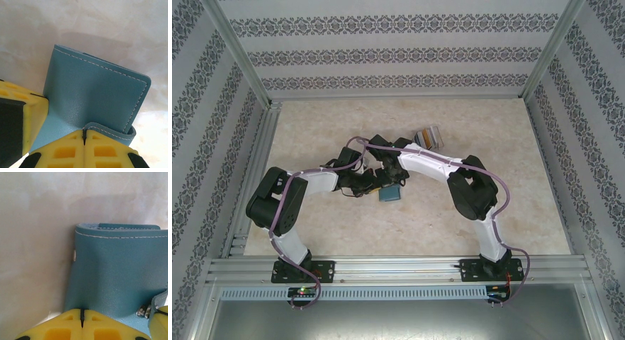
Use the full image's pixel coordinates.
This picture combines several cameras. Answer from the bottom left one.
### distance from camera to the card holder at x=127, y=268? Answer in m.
0.090 meters

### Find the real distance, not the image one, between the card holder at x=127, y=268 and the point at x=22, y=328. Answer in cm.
6.2 centimeters

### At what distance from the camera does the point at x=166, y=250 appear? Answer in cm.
10.1 centimeters

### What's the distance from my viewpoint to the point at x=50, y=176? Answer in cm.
6.9 centimeters

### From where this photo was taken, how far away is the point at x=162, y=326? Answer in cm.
8.8 centimeters

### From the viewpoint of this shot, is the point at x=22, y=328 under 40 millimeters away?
No

